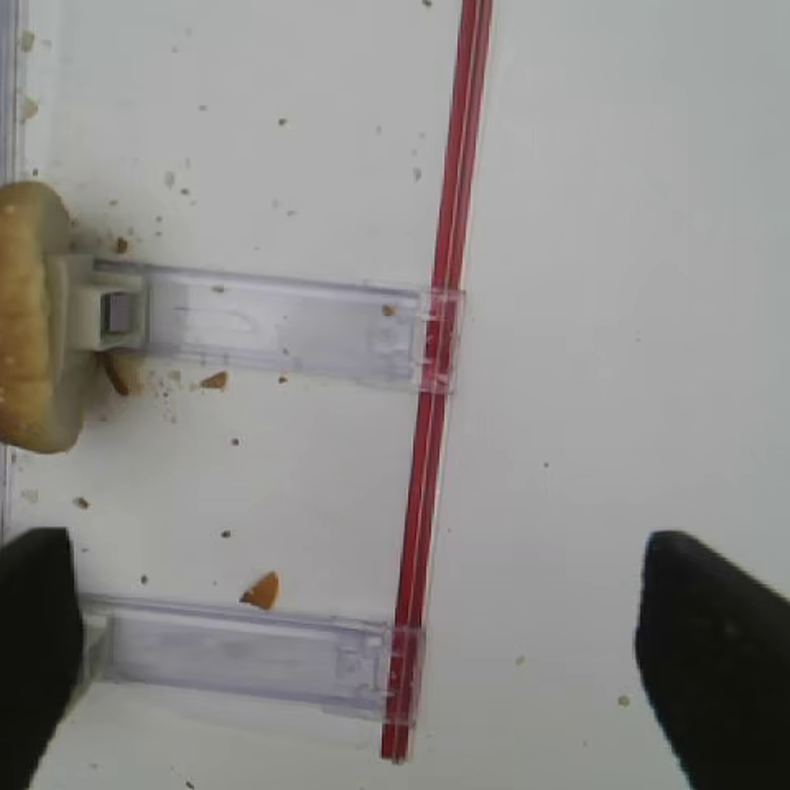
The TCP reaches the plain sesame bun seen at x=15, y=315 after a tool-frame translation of 9.2 centimetres left, 0.8 centimetres up and 11.1 centimetres forward.
